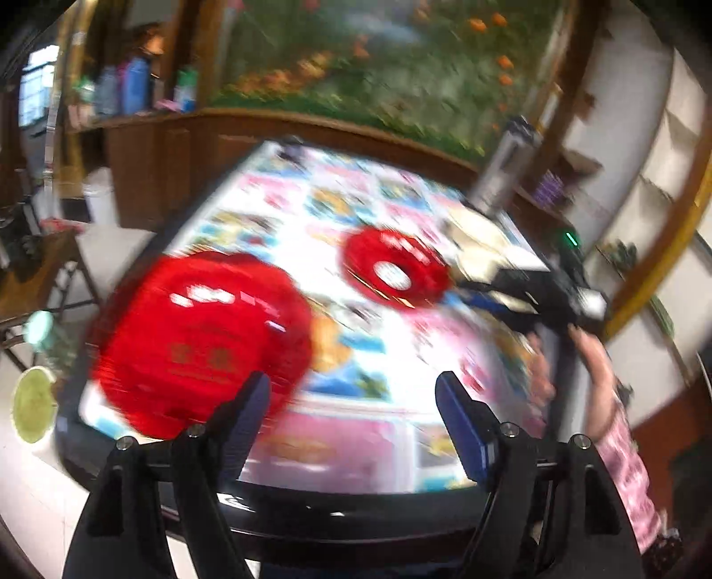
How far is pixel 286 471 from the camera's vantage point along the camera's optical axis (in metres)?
0.180

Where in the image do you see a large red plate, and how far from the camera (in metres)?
(200, 338), 0.234 metres

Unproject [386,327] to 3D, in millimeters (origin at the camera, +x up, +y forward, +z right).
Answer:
(-30, 315, 38)

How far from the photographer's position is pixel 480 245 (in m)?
0.456

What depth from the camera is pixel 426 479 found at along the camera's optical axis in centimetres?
19.9

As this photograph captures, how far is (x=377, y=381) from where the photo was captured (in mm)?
262

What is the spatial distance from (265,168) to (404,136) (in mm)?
1051

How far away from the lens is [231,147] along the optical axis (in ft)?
3.978

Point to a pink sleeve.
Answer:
(623, 450)

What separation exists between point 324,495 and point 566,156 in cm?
200.9

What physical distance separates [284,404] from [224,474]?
16.4 cm

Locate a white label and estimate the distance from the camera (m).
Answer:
(394, 267), 0.401 m

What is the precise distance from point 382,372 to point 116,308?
30.4 cm

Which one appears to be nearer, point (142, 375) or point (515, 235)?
point (142, 375)

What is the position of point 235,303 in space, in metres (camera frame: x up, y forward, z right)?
(-0.002, 0.265, -0.121)

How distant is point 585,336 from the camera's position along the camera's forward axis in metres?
0.182

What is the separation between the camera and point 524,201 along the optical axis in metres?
1.376

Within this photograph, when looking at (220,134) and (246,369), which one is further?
(220,134)

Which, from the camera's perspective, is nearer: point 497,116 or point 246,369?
point 246,369

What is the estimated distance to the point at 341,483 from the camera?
0.184 m
